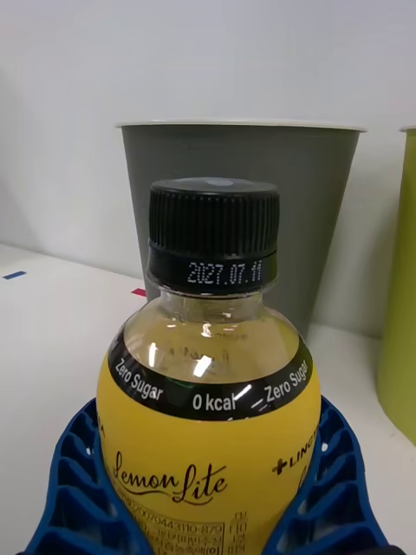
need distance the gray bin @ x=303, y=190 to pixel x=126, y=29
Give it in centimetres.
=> About 35.6 cm.
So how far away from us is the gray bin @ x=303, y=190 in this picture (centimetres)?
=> About 23.1 cm.
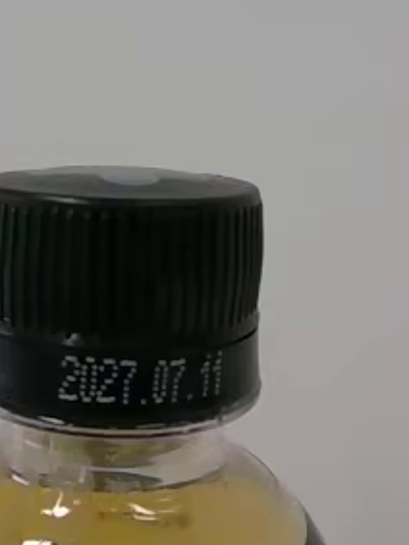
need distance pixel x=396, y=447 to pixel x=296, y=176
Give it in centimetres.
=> About 10.6 cm.
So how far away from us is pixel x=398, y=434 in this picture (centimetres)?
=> About 27.9 cm.
